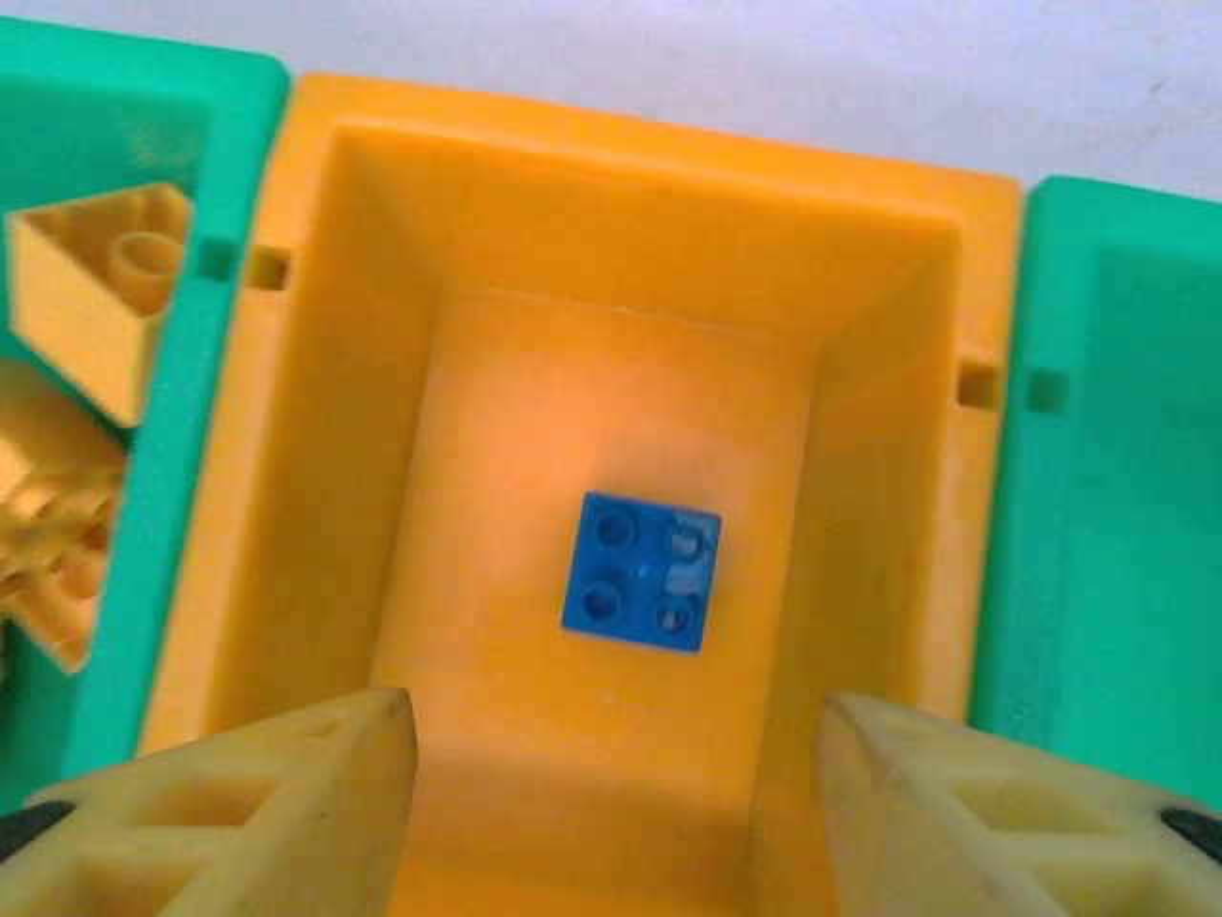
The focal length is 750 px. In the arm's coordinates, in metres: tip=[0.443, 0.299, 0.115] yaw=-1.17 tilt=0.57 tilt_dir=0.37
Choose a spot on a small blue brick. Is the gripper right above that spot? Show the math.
Small blue brick: pixel (644, 570)
Going straight down, the gripper lands at: (609, 646)
Gap right in the image ≈ 0.007 m
Gap up in the image ≈ 0.017 m
Image right, in the arm's axes = (cos(yaw), sin(yaw)) = (cos(-1.17), sin(-1.17)) = (0.390, -0.921)
Image up, in the arm's axes = (-sin(yaw), cos(yaw)) = (0.921, 0.390)
Move = gap right * image right + gap up * image up = 0.007 * (0.390, -0.921) + 0.017 * (0.921, 0.390) = (0.018, 0.000) m
New position = tip + move = (0.443, 0.299) + (0.018, 0.000) = (0.461, 0.299) m
Length of the move = sqrt(0.018^2 + 0.000^2) = 0.018 m
Lined up (within 0.02 m)? 0.018 < 0.02, so yes
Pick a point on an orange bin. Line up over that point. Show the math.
Orange bin: pixel (346, 383)
Going straight down, the gripper lands at: (609, 646)
Gap right in the image ≈ -0.050 m
Gap up in the image ≈ 0.052 m
Image right, in the arm's axes = (cos(yaw), sin(yaw)) = (cos(-1.17), sin(-1.17)) = (0.390, -0.921)
Image up, in the arm's axes = (-sin(yaw), cos(yaw)) = (0.921, 0.390)
Move = gap right * image right + gap up * image up = -0.050 * (0.390, -0.921) + 0.052 * (0.921, 0.390) = (0.028, 0.066) m
New position = tip + move = (0.443, 0.299) + (0.028, 0.066) = (0.471, 0.365) m
Length of the move = sqrt(0.028^2 + 0.066^2) = 0.072 m
Lined up before the move (within 0.02 m)? 0.072 >= 0.02, so no
